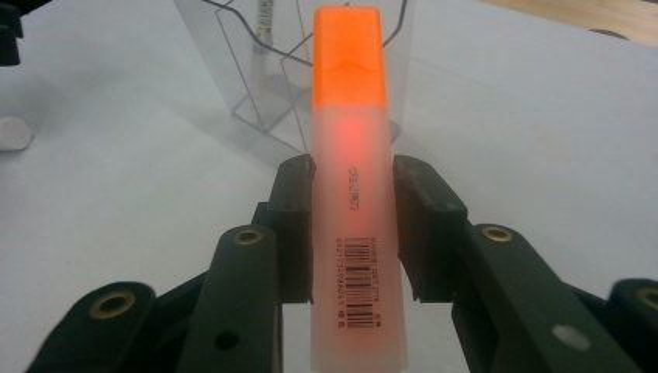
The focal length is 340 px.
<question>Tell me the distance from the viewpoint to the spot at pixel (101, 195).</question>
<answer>23.9 centimeters</answer>
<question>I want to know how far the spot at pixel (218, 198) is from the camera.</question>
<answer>22.6 centimeters</answer>
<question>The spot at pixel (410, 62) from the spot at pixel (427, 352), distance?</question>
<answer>21.8 centimeters</answer>
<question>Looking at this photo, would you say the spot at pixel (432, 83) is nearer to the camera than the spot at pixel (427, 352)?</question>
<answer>no</answer>
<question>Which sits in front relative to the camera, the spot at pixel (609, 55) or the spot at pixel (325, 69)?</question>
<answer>the spot at pixel (325, 69)</answer>
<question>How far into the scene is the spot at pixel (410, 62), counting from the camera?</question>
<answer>28.0 centimeters</answer>
